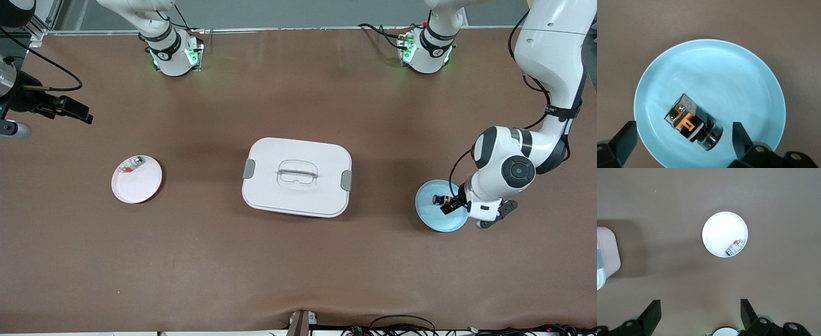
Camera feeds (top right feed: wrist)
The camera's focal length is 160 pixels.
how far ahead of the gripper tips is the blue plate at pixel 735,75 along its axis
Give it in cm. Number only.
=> 4.4
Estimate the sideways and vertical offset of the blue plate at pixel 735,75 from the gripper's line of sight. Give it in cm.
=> right by 6.1, up by 5.0
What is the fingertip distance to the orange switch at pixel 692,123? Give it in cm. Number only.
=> 2.3
